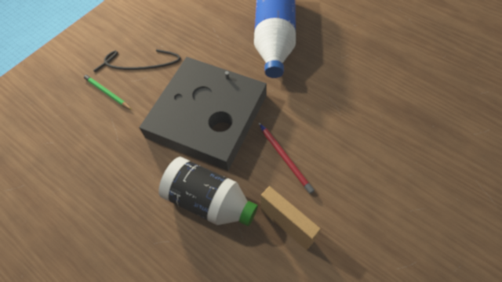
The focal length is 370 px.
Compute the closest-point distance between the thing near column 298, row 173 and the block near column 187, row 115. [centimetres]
approx. 1 cm
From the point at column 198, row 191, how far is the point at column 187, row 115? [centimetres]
approx. 14 cm
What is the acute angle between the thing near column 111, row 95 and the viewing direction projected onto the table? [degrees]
approx. 50°
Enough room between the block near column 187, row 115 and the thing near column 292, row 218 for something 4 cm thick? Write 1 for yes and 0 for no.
1
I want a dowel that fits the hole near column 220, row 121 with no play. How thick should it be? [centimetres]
approx. 4 cm
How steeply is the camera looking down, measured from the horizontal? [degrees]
approx. 61°
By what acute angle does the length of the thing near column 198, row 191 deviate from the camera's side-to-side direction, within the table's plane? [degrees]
approx. 26°
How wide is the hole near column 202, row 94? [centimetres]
approx. 3 cm
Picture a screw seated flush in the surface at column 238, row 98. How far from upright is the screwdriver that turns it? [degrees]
approx. 0°
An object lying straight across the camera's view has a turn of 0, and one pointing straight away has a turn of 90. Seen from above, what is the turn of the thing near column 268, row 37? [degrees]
approx. 87°
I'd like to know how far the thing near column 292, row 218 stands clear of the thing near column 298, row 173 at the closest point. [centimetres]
approx. 5 cm
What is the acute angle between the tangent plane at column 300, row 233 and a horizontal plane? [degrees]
approx. 89°
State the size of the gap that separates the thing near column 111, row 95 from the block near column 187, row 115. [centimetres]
approx. 5 cm
